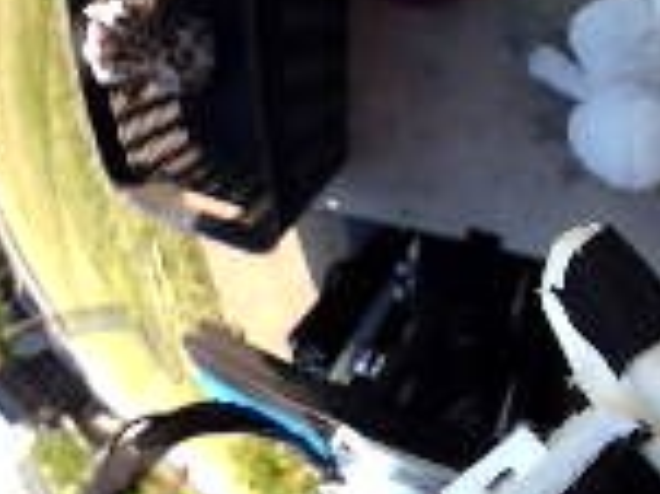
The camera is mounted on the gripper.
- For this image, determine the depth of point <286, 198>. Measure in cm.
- 26.4 cm
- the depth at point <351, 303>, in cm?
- 38.7 cm
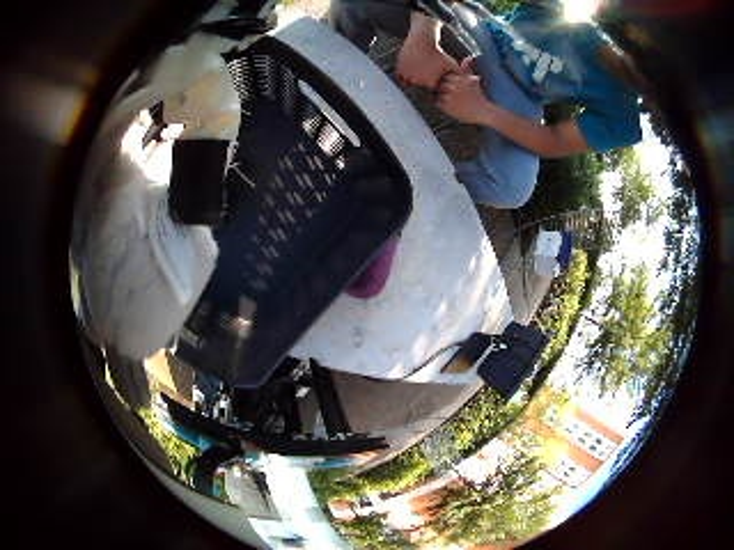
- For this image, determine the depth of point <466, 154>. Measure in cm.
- 106.4 cm
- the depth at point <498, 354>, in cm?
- 88.1 cm
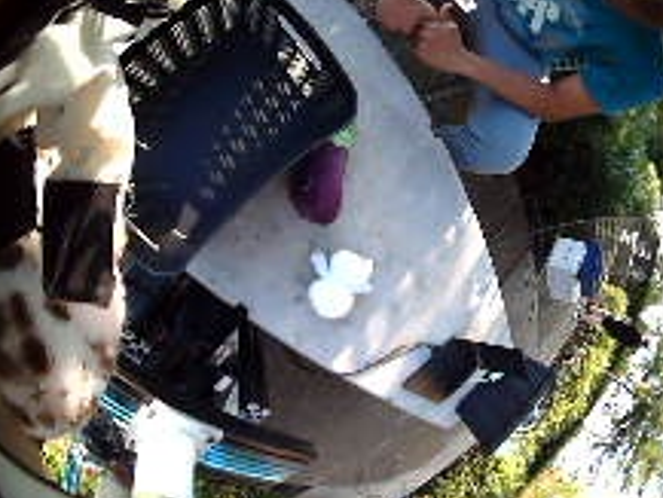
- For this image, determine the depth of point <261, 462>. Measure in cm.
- 32.4 cm
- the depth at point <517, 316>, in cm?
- 166.5 cm
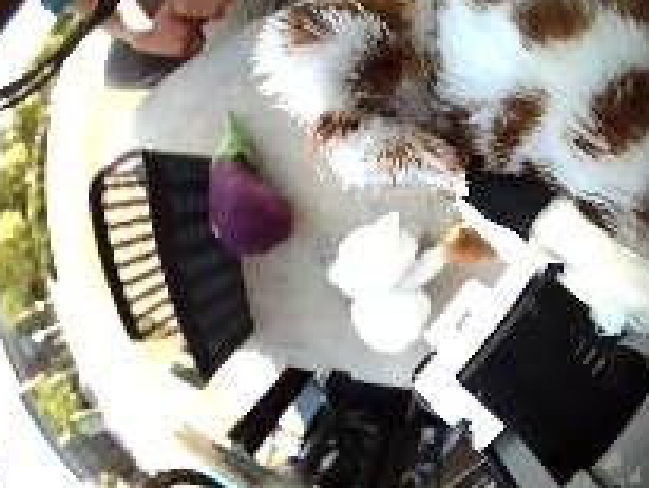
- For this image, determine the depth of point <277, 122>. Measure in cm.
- 31.2 cm
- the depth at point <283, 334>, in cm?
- 39.2 cm
